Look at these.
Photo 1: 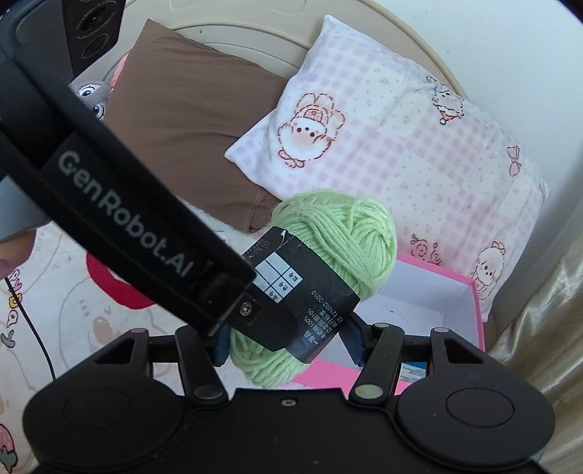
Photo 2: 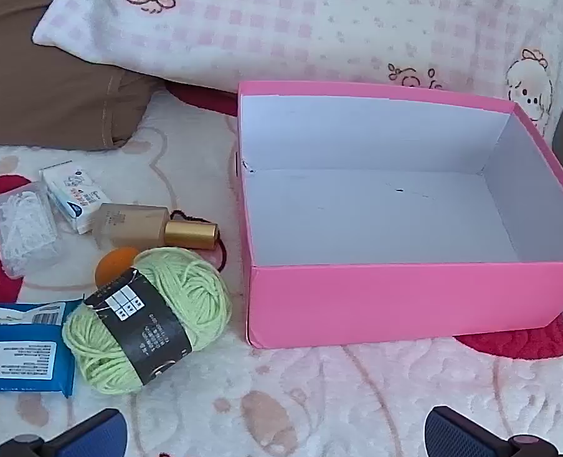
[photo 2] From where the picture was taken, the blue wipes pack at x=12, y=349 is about 30.2 cm away.
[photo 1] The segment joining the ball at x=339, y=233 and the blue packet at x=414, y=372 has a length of 34.6 cm.
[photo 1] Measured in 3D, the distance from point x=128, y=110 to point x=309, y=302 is 72.7 cm.
